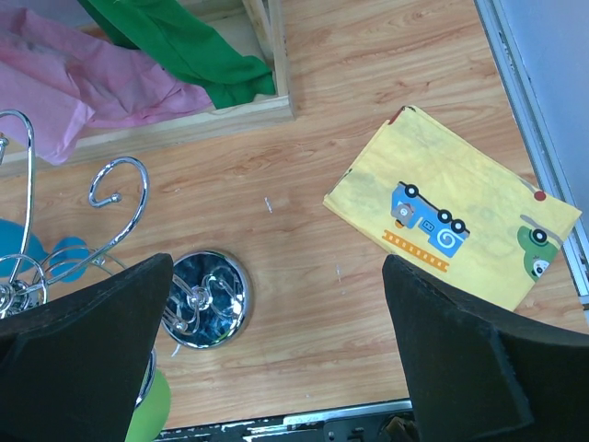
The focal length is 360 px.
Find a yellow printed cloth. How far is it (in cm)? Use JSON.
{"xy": [433, 200], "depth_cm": 49.2}
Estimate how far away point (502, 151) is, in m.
0.504
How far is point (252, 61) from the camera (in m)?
0.524
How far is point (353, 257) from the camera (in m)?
0.510
